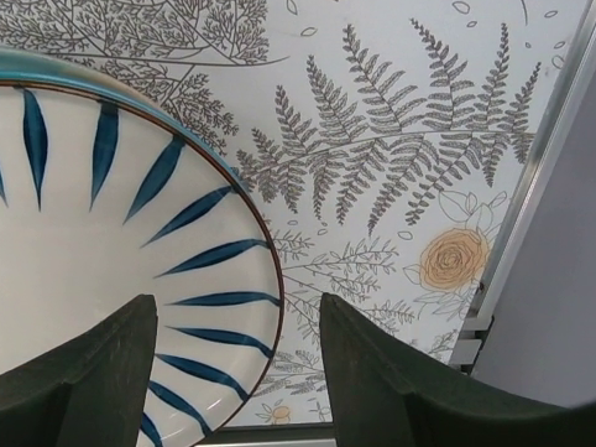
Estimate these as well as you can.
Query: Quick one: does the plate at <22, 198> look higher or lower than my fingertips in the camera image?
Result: higher
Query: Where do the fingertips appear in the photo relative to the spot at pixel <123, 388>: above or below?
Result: above
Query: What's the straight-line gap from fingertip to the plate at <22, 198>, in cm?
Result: about 9.9 cm
